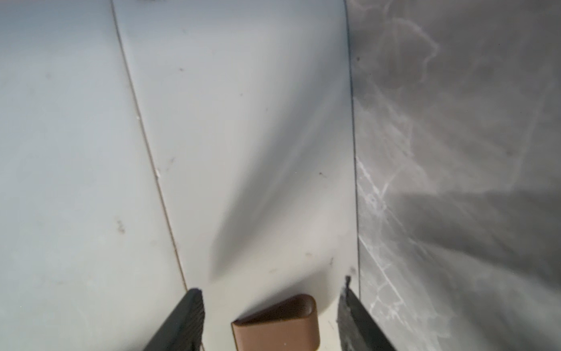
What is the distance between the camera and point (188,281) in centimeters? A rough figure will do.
About 11 cm
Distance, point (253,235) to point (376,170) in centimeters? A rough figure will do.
About 5 cm
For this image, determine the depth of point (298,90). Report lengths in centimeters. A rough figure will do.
About 10 cm
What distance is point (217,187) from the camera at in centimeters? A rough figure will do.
About 10 cm
